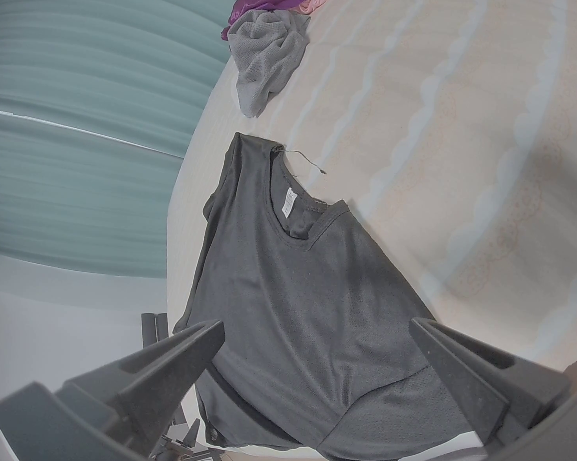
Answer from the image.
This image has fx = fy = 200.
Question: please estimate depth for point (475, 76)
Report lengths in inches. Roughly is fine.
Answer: ~3 in.

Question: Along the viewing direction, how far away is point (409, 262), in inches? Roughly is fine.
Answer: ~5 in.

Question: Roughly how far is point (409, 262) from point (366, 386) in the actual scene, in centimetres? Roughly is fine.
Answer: ~10 cm.

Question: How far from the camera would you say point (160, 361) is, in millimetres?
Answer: ~56 mm.

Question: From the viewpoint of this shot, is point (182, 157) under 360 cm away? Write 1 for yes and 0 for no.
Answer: 1

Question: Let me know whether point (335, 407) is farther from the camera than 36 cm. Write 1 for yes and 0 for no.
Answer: 0

